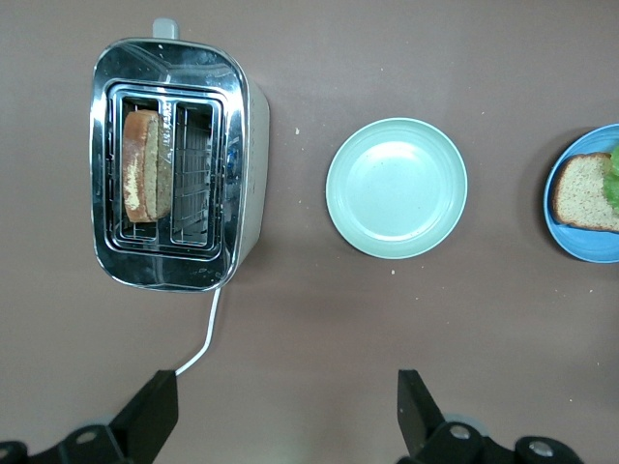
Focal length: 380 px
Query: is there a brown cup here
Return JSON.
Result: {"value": false}
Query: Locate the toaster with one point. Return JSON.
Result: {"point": [252, 127]}
